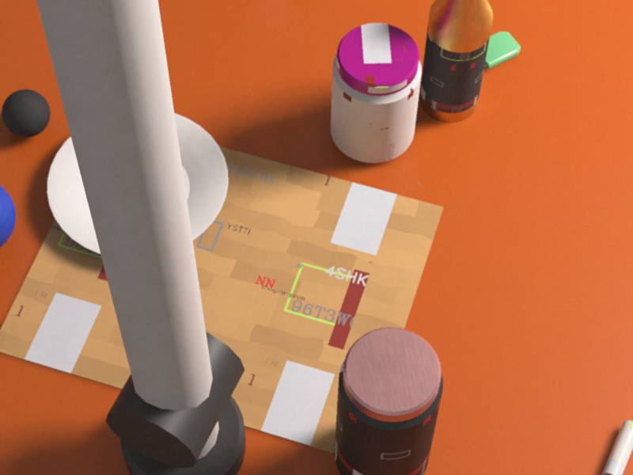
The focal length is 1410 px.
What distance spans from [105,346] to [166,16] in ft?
1.16

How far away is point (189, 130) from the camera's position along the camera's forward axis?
1259mm

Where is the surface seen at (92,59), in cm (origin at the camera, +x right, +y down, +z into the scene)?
(-10.5, -8.3, 66.1)

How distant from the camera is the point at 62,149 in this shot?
1.24 meters

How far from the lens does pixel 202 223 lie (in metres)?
1.21

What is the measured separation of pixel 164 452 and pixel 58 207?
28.8 centimetres

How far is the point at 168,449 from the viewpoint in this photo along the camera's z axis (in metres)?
1.01

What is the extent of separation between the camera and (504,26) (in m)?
1.35

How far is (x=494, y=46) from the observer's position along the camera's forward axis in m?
1.32

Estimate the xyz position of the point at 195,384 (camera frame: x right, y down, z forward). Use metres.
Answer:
(-0.083, 0.101, 0.971)

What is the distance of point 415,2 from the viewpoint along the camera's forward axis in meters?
1.36

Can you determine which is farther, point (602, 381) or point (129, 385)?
point (602, 381)

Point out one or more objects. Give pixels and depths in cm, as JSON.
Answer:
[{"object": "ball", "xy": [25, 113], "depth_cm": 123.9}]

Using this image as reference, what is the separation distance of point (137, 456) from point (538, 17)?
583 millimetres

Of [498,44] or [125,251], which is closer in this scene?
[125,251]

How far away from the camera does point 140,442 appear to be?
102.6 cm

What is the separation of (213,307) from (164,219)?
398mm

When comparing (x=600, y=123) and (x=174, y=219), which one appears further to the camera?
(x=600, y=123)
